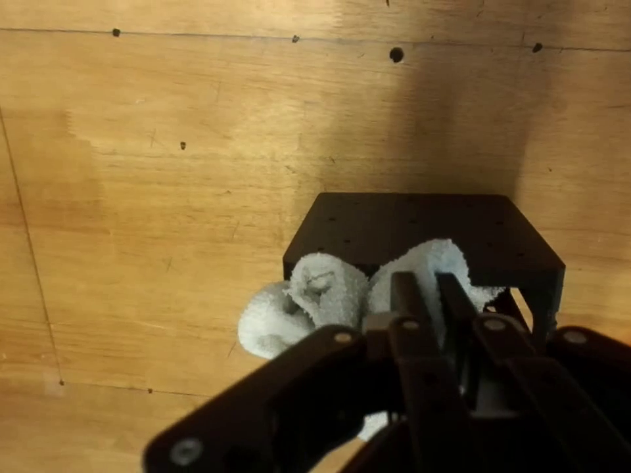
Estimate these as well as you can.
[INFO] point column 382, row 165 z distance from camera: 35cm.
[INFO] point column 424, row 314 z distance from camera: 14cm.
[INFO] point column 479, row 61 z distance from camera: 32cm.
[INFO] point column 151, row 228 z distance from camera: 40cm.
[INFO] point column 309, row 112 z distance from camera: 34cm.
